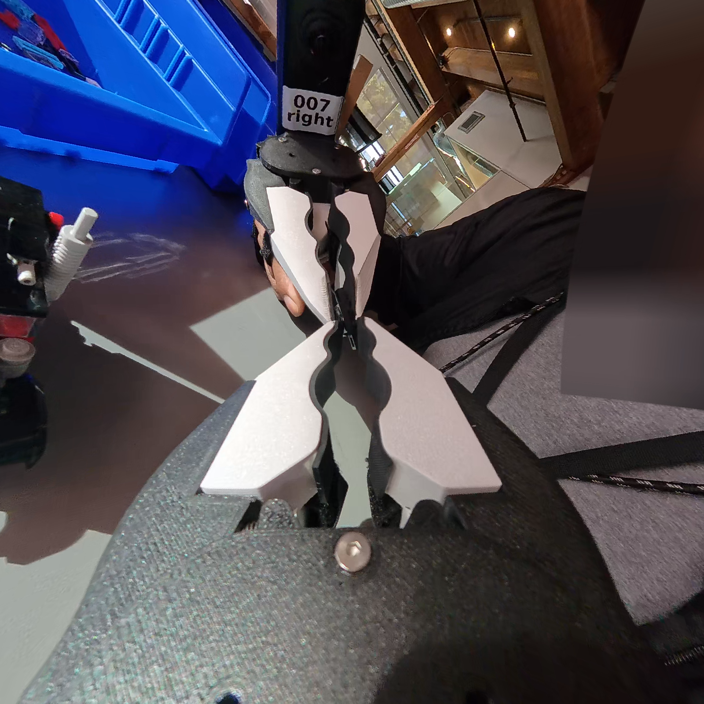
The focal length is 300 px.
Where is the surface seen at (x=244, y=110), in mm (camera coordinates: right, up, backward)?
(-92, 207, -254)

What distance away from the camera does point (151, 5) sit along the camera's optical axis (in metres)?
0.216

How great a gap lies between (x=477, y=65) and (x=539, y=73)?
205.3cm

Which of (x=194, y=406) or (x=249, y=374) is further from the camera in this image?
(x=249, y=374)

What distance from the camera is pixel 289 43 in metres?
0.163

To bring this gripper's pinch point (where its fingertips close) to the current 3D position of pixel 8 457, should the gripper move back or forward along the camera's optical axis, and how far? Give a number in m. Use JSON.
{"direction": "back", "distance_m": 0.071}

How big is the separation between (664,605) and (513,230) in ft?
1.029

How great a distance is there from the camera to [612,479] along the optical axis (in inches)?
7.42

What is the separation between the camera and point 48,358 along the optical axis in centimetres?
11.6

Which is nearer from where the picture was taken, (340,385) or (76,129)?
(76,129)

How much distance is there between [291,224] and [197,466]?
0.475 feet

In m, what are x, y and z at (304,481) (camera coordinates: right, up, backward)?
(-0.011, -0.030, -0.069)

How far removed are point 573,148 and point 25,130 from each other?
197.89 inches

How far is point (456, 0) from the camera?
12.153ft

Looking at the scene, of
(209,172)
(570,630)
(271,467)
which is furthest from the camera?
(209,172)

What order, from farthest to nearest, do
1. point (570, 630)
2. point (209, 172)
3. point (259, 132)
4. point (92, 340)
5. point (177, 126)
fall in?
point (209, 172)
point (259, 132)
point (177, 126)
point (92, 340)
point (570, 630)

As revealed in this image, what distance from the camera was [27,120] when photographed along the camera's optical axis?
0.436 ft

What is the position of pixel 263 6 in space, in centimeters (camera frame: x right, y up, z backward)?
(-33.6, 131.7, -112.6)

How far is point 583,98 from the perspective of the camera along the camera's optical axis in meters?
3.226

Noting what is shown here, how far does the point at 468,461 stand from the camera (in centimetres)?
6.9

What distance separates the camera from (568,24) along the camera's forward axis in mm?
2799

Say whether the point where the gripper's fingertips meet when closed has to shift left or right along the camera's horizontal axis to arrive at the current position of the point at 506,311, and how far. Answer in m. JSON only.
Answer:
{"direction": "right", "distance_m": 0.150}

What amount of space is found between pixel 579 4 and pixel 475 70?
2.383m

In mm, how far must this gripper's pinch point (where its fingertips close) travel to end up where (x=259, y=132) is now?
220

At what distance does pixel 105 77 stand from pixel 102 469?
1.013 feet

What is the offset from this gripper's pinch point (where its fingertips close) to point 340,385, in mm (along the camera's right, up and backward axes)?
(-11, -47, -123)
